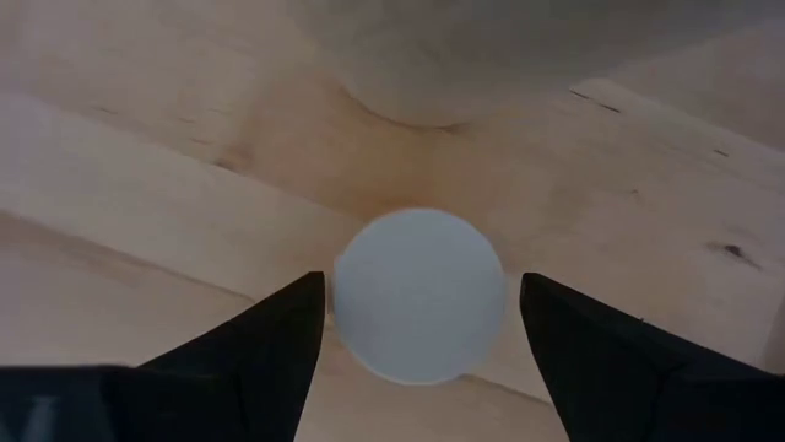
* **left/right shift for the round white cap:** Left by 0.4 centimetres.
